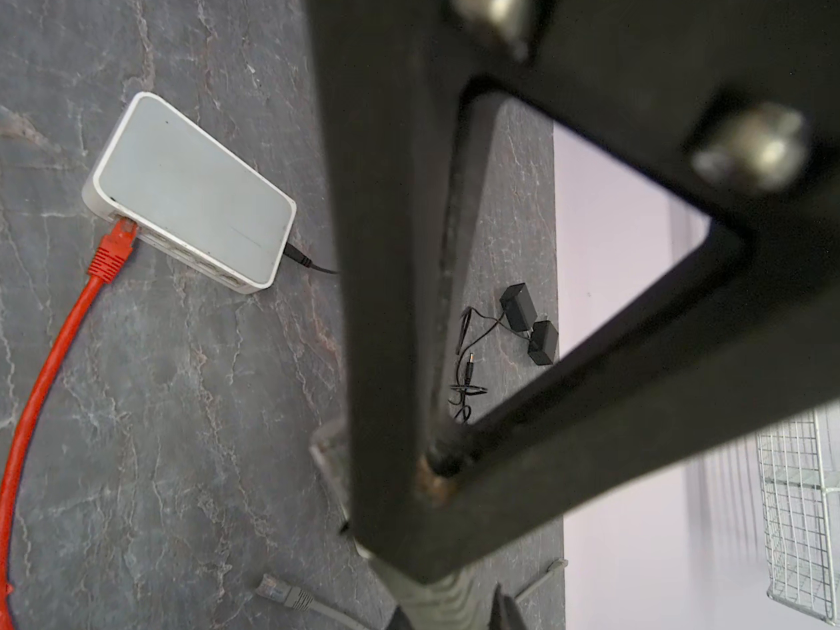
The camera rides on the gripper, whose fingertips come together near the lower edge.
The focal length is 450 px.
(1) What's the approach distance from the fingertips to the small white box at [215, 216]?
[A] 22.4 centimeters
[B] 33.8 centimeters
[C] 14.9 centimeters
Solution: [A]
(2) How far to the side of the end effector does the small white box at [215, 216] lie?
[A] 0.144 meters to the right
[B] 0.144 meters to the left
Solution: [B]
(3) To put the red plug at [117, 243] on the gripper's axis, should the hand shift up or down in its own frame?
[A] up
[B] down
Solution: [A]
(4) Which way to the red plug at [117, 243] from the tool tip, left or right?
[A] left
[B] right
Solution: [A]
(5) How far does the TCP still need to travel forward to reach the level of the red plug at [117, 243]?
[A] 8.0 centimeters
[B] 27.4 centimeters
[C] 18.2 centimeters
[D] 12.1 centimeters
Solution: [C]
